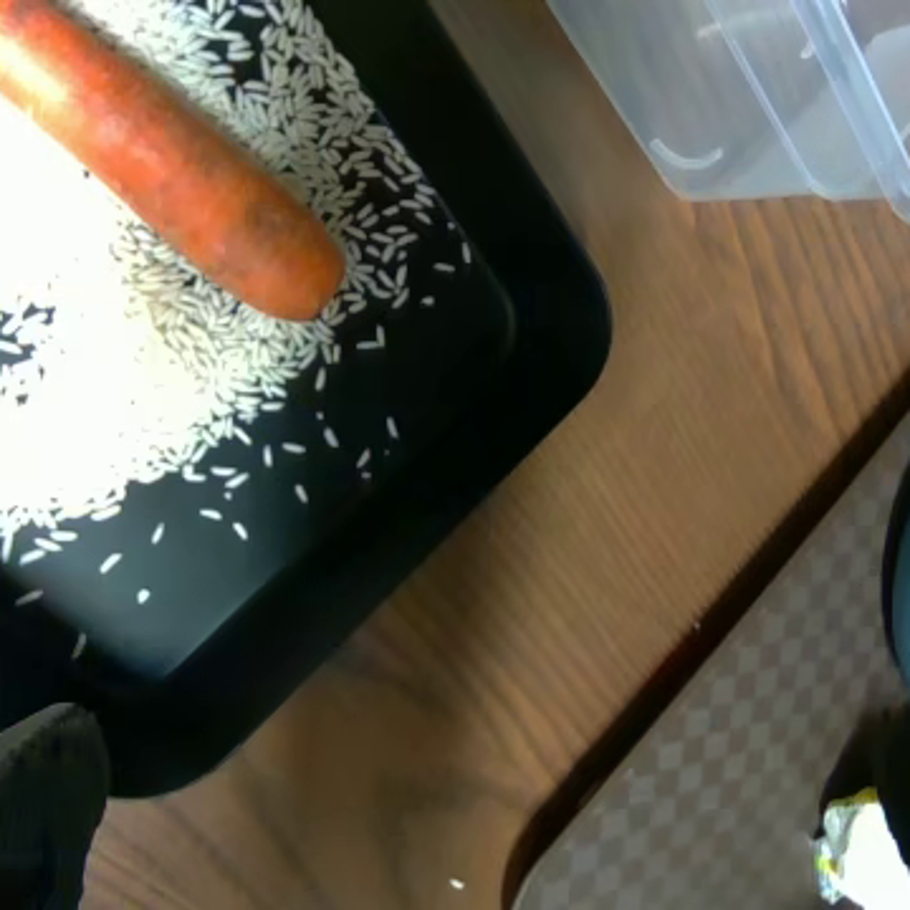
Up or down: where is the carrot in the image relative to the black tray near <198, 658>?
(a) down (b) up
(b)
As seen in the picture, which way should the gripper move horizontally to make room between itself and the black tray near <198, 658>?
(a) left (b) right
(b)
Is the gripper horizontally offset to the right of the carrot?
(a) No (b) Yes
(b)
